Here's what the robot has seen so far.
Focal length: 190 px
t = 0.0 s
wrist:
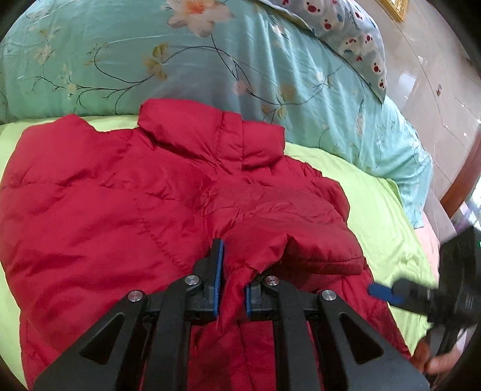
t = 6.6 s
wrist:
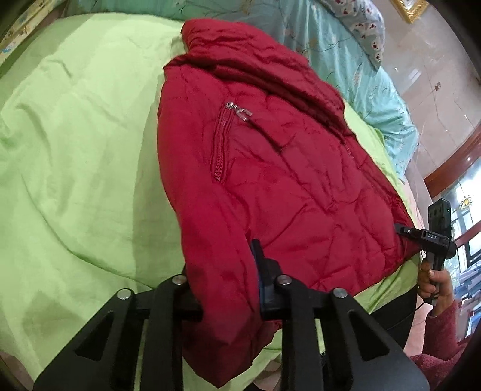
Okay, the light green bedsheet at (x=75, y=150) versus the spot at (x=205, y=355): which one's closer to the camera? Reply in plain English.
Between the light green bedsheet at (x=75, y=150) and the spot at (x=205, y=355), the one closer to the camera is the spot at (x=205, y=355).
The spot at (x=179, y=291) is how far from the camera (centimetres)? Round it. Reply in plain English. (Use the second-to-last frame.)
Looking through the camera, the spot at (x=179, y=291) is about 7 centimetres away.
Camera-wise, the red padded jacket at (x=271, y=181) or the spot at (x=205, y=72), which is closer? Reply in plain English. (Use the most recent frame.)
Of the red padded jacket at (x=271, y=181) and the spot at (x=205, y=72), nearest the camera position is the red padded jacket at (x=271, y=181).
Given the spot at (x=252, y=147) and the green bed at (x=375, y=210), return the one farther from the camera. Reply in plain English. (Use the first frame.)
Measured from the camera, the farther of the spot at (x=252, y=147) and the green bed at (x=375, y=210) is the green bed at (x=375, y=210).
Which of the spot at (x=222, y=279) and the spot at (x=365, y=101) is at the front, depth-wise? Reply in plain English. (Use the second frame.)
Between the spot at (x=222, y=279) and the spot at (x=365, y=101), the one more in the foreground is the spot at (x=222, y=279).
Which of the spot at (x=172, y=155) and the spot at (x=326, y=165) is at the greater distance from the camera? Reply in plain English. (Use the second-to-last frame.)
Of the spot at (x=172, y=155) and the spot at (x=326, y=165), the more distant from the viewpoint is the spot at (x=326, y=165).
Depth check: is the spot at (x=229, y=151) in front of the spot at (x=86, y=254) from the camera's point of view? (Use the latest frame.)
no
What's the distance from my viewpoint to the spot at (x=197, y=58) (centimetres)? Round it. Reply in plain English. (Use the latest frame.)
The image puts the spot at (x=197, y=58) at a depth of 23 centimetres.
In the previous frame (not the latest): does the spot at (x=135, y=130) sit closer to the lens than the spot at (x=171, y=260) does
no
